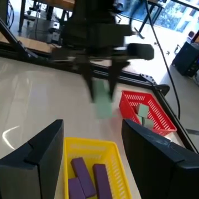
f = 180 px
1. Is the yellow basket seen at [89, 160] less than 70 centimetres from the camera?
Yes.
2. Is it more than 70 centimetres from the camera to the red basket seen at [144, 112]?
No.
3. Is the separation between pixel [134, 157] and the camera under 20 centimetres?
Yes.
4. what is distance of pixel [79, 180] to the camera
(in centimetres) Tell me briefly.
32.5 centimetres from the camera.
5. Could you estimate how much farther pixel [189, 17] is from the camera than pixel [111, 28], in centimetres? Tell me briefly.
403.5 centimetres, approximately.
